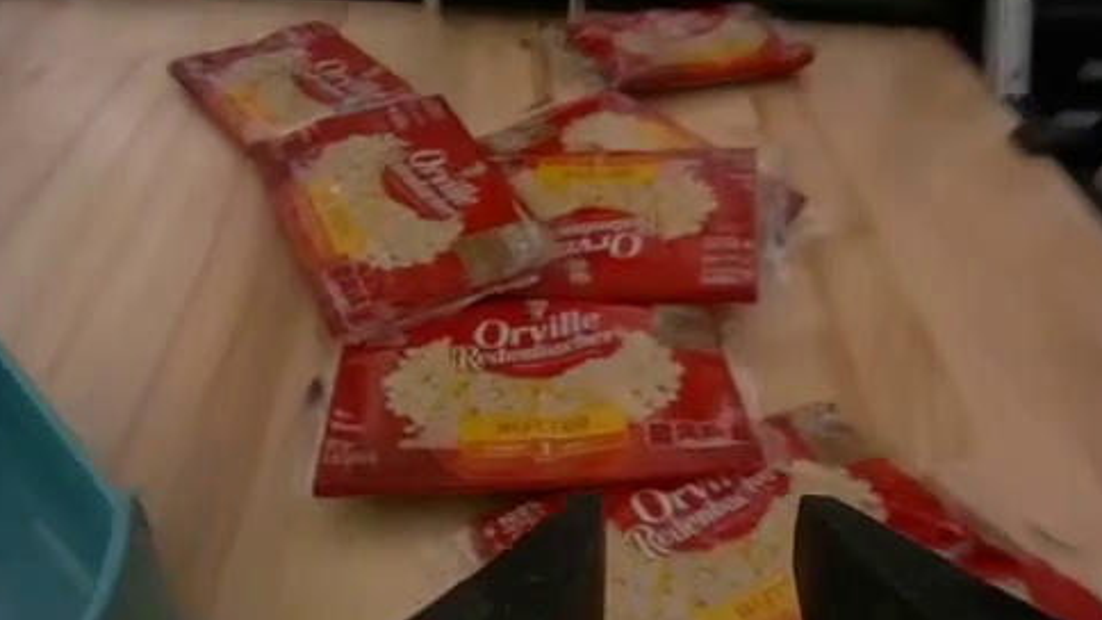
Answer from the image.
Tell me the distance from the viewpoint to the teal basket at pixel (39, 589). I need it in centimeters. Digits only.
23.0
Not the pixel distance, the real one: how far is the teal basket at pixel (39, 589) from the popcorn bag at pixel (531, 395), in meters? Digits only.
0.169
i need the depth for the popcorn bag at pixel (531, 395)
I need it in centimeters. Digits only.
28.6
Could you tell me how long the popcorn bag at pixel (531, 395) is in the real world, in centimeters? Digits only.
15.4
